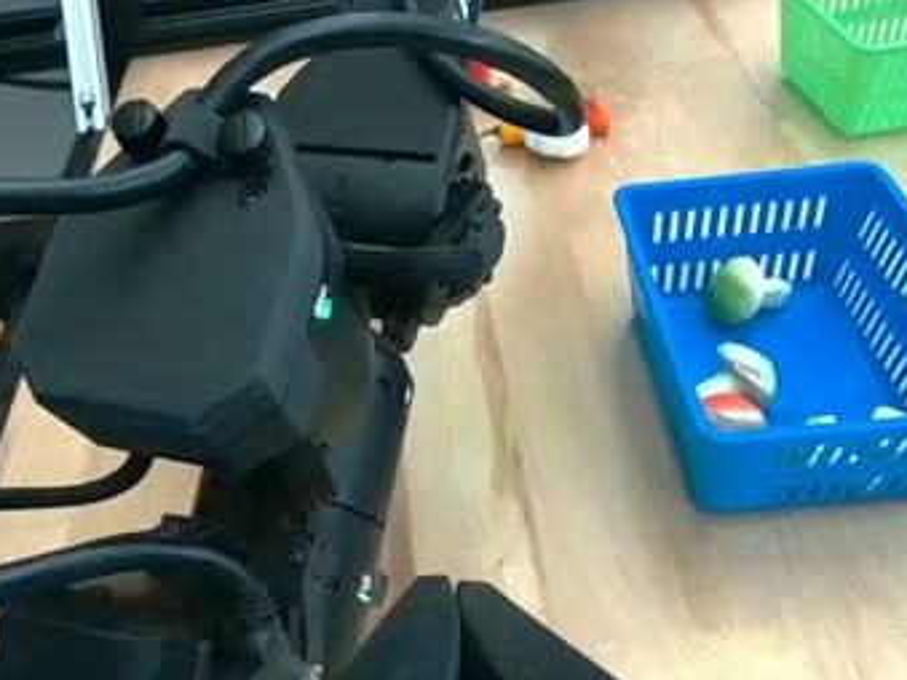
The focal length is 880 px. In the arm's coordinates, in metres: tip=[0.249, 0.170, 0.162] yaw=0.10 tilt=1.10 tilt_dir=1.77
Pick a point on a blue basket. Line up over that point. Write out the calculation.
Blue basket: pixel (828, 325)
Spot straight below the gripper: below the image
Offset right in the image ≈ 0.154 m
Offset up in the image ≈ 0.241 m
Image right, in the arm's axes = (cos(yaw), sin(yaw)) = (cos(0.10), sin(0.10)) = (0.995, 0.100)
Image up, in the arm's axes = (-sin(yaw), cos(yaw)) = (-0.100, 0.995)
Move = offset right * image right + offset up * image up = 0.154 * (0.995, 0.100) + 0.241 * (-0.100, 0.995) = (0.129, 0.255) m
New position = tip + move = (0.249, 0.170) + (0.129, 0.255) = (0.378, 0.425) m
Length of the move = sqrt(0.129^2 + 0.255^2) = 0.286 m
Lined up before moving (within 0.02 m)? 0.286 >= 0.02, so no
